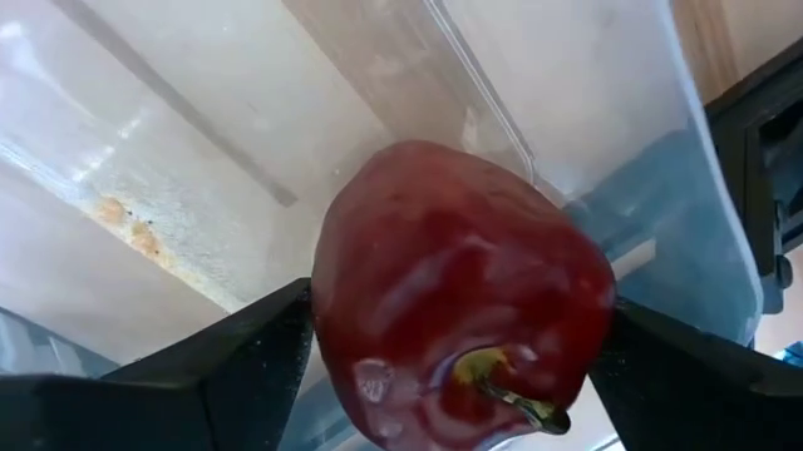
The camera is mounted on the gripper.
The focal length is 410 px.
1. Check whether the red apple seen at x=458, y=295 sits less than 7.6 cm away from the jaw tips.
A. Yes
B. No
A
